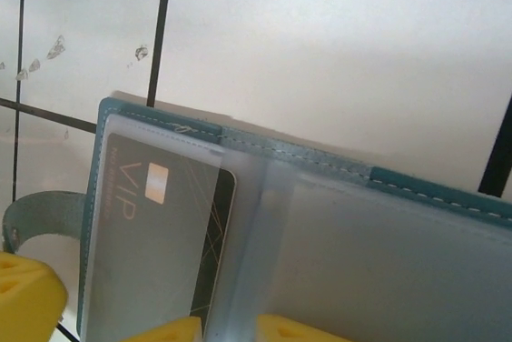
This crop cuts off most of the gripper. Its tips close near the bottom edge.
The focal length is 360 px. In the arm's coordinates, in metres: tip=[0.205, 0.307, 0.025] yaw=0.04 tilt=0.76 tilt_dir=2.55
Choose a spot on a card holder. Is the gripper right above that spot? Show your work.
Card holder: at (439, 197)
Going straight down, the gripper lands at: (239, 328)
Offset right in the image ~ 0.045 m
Offset up in the image ~ 0.035 m
Image right, in the arm's axes = (cos(yaw), sin(yaw)) = (cos(0.04), sin(0.04)) = (0.999, 0.040)
Image up, in the arm's axes = (-sin(yaw), cos(yaw)) = (-0.040, 0.999)
Move = offset right * image right + offset up * image up = 0.045 * (0.999, 0.040) + 0.035 * (-0.040, 0.999) = (0.044, 0.037) m
Target = tip + move = (0.205, 0.307) + (0.044, 0.037) = (0.249, 0.344) m
Length of the move = sqrt(0.044**2 + 0.037**2) = 0.057 m
Lined up (within 0.02 m)? 0.057 >= 0.02, so no
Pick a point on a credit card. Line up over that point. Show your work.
Credit card: at (158, 243)
Going straight down, the gripper lands at: (239, 328)
Offset right in the image ~ -0.027 m
Offset up in the image ~ 0.021 m
Image right, in the arm's axes = (cos(yaw), sin(yaw)) = (cos(0.04), sin(0.04)) = (0.999, 0.040)
Image up, in the arm's axes = (-sin(yaw), cos(yaw)) = (-0.040, 0.999)
Move = offset right * image right + offset up * image up = -0.027 * (0.999, 0.040) + 0.021 * (-0.040, 0.999) = (-0.028, 0.020) m
Target = tip + move = (0.205, 0.307) + (-0.028, 0.020) = (0.177, 0.327) m
Length of the move = sqrt((-0.028)**2 + 0.020**2) = 0.034 m
Lined up before moving (within 0.02 m)? 0.034 >= 0.02, so no
